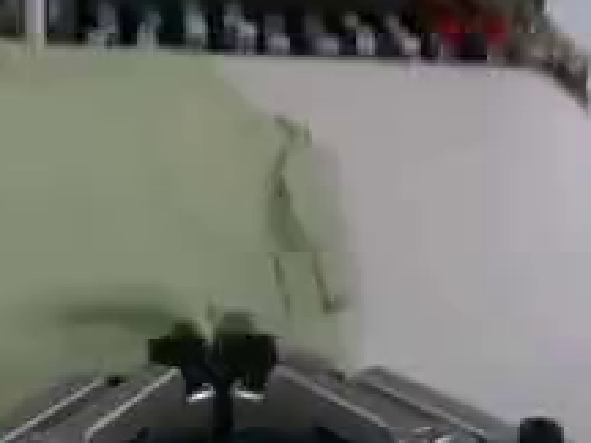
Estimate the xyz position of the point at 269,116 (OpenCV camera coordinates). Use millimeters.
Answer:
(-20, -74, 635)

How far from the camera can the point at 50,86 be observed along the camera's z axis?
2.106 ft

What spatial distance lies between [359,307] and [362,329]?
0.018 meters

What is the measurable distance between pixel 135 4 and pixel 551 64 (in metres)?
0.729

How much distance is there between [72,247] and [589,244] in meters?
0.286

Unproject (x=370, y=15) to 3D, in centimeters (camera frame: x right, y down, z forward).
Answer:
(13.4, -37.8, 166.2)

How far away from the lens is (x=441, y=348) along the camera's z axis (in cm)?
42.2

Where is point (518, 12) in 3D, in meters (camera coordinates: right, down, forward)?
(0.404, -0.386, 1.697)

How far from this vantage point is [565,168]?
622mm

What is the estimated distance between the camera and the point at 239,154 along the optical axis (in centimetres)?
56.9

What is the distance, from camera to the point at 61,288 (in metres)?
0.409

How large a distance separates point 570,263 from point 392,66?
0.316 metres

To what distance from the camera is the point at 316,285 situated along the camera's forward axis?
1.468ft

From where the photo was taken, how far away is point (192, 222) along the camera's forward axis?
49.0cm

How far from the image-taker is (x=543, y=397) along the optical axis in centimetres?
40.0

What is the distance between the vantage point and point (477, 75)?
2.545ft
